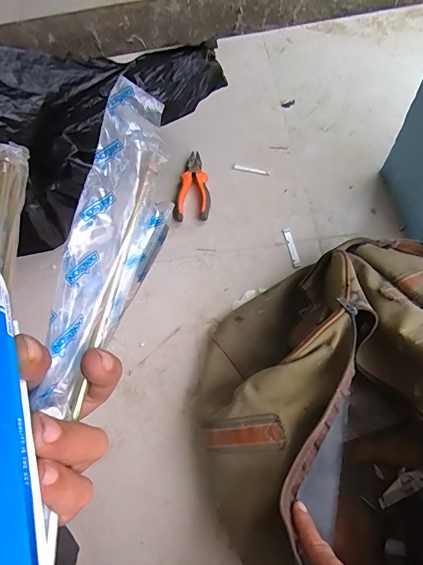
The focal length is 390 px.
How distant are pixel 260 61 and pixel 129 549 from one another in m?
0.974

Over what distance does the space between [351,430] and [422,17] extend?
0.956 m

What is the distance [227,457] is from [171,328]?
0.735 ft

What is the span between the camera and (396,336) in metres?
0.470

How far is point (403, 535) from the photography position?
45.1 cm

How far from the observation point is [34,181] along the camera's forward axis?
1.926 feet

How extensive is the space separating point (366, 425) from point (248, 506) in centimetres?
20.0

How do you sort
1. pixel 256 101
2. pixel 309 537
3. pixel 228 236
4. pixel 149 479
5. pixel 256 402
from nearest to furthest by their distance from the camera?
pixel 309 537, pixel 256 402, pixel 149 479, pixel 228 236, pixel 256 101

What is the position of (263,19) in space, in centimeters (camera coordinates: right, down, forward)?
(15.3, -77.5, 113.6)

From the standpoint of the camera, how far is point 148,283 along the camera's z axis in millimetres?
648

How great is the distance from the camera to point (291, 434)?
1.380 ft

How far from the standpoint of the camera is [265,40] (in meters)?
0.921

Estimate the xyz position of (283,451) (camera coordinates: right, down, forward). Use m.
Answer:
(0.078, 0.183, 0.419)

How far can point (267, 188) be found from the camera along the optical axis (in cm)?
72.7

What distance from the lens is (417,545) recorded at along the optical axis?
0.445 metres

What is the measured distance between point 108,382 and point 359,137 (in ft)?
2.400

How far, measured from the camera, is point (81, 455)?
19.8cm

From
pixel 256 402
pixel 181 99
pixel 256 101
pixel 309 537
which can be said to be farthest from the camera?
pixel 256 101

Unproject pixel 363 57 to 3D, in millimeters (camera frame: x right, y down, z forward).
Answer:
(338, -498, 854)

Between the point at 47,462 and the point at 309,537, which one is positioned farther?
the point at 309,537

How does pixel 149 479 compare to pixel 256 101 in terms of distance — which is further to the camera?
pixel 256 101

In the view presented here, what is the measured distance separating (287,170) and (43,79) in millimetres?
436

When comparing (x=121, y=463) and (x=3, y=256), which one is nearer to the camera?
(x=3, y=256)
